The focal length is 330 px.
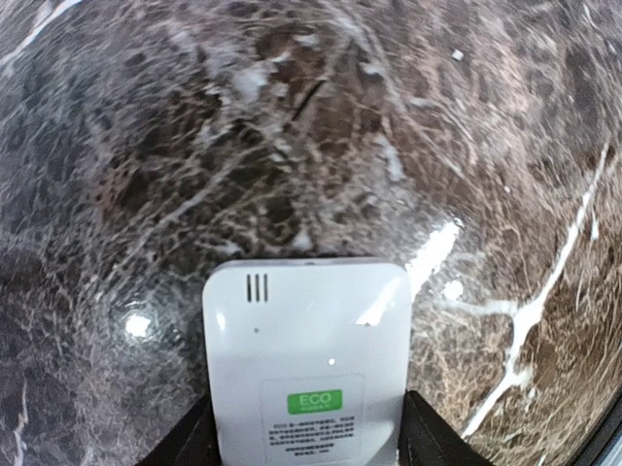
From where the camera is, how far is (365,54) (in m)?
0.098

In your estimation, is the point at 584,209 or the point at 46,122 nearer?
the point at 46,122

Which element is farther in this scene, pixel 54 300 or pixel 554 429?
pixel 554 429

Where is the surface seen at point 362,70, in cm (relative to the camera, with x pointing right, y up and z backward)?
(1.9, 5.3, -9.8)

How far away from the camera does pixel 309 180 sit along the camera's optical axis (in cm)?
9.7

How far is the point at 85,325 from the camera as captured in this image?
0.091 meters

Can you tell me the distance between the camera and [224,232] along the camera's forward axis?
0.095 metres

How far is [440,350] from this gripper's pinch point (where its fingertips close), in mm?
49

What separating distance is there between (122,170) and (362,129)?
0.075m

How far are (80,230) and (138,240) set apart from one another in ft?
0.071

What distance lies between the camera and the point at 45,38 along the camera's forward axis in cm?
8.4

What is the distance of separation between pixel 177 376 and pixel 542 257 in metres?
0.140

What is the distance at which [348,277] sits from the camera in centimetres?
8.2

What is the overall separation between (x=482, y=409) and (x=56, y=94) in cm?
19.8

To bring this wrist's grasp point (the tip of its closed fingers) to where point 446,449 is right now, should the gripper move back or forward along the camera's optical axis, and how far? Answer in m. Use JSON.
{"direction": "back", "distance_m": 0.030}

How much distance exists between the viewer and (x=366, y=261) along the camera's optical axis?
0.085m

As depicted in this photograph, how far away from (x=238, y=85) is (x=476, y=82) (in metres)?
0.084

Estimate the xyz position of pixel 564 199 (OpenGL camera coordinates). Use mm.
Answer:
(108, 14, -109)

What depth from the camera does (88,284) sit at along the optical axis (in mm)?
91

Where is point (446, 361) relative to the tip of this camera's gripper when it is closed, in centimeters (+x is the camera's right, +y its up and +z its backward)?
(4.8, 0.9, -1.2)

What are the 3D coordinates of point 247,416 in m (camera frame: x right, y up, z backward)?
(-0.015, -0.048, -0.078)

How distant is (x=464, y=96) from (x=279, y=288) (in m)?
0.091

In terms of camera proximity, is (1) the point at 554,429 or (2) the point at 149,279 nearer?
(2) the point at 149,279

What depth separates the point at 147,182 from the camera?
3.62 inches

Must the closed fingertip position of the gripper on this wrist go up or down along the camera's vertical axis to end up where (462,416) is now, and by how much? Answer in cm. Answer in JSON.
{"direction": "down", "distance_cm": 1.7}
